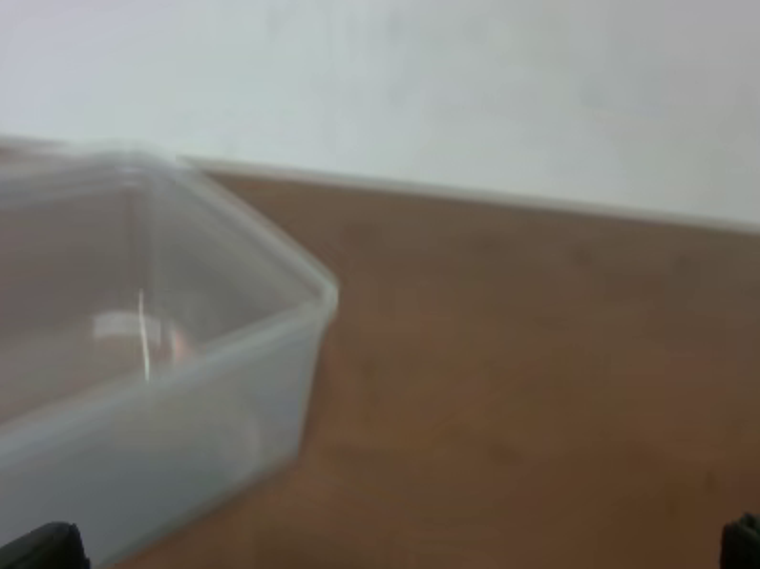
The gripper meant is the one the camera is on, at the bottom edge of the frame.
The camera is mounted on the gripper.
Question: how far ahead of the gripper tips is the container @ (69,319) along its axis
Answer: About 10.0 inches.

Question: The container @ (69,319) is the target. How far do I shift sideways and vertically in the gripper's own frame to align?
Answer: 8.2 inches left, 3.2 inches down.

